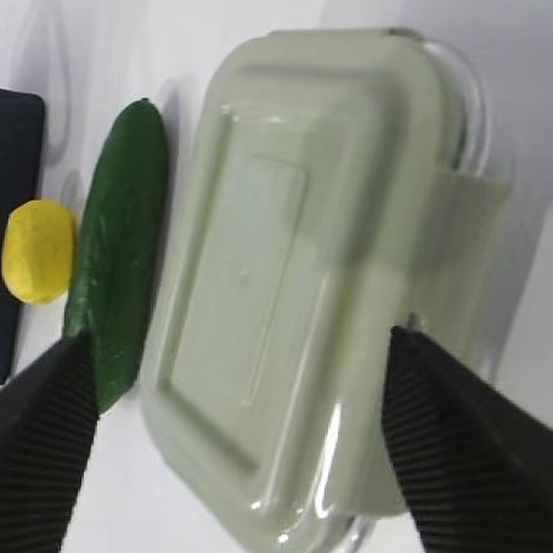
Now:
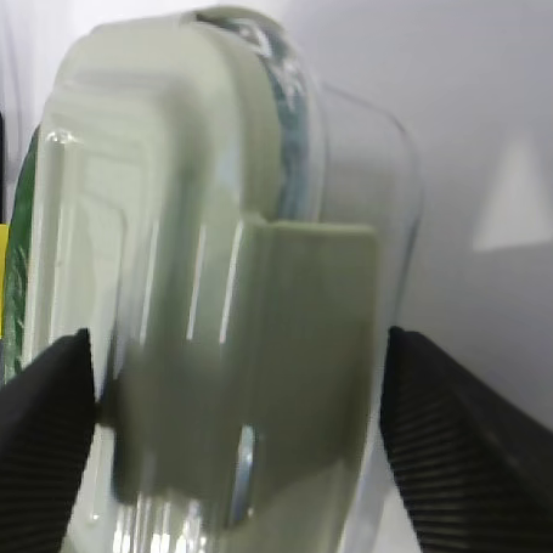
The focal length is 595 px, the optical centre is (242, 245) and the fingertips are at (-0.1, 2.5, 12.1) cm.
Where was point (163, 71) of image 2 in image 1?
[369, 68]
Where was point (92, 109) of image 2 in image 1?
[279, 89]
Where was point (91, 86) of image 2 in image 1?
[276, 76]
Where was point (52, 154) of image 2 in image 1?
[222, 127]
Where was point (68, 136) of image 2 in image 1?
[244, 114]
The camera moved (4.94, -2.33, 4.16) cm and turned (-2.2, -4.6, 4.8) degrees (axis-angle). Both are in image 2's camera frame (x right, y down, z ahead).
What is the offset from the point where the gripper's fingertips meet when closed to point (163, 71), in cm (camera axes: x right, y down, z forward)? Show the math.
In image 1: (369, 68)
Lens distortion: small
Corrected for the turn = (369, 68) rotated by (2.2, 4.6, -4.8) degrees = (405, 27)
Parallax in x = 405 - 163 = 242 px
Pixels from centre = 405 - 242 = 163 px
Depth = (focal length × move right - pixels from centre × move ahead) / parallax = (595 × 4.94 - 163 × 4.16) / 242 = (2939.3 - 678.08) / 242 = 2261.22 / 242 = 9.3 cm
Right of the camera = (x - centre x) × depth / focal length = (163 - 242) × 9.3 / 595 = -1.2 cm
Down from the camera = (y - centre y) × depth / focal length = (71 - 245) × 9.3 / 595 = -2.7 cm
Offset = (right, down, depth) - fingertips = (-1.2, -2.7, 9.3) - (-0.1, 2.5, 12.1) = (-1.1, -5.2, -2.8) cm
If I closed now, would that point be between the fingertips? no
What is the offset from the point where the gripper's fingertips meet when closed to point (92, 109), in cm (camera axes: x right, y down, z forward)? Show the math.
In image 1: (279, 89)
Lens distortion: small
Corrected for the turn = (279, 89) rotated by (2.2, 4.6, -4.8) degrees = (313, 58)
Parallax in x = 313 - 92 = 221 px
Pixels from centre = 313 - 242 = 71 px
Depth = (focal length × move right - pixels from centre × move ahead) / parallax = (595 × 4.94 - 71 × 4.16) / 221 = (2939.3 - 295.36) / 221 = 2643.94 / 221 = 12.0 cm
Right of the camera = (x - centre x) × depth / focal length = (92 - 242) × 12.0 / 595 = -3.0 cm
Down from the camera = (y - centre y) × depth / focal length = (109 - 245) × 12.0 / 595 = -2.7 cm
Offset = (right, down, depth) - fingertips = (-3.0, -2.7, 12.0) - (-0.1, 2.5, 12.1) = (-2.9, -5.2, -0.1) cm
If I closed now, would that point be between the fingertips? no
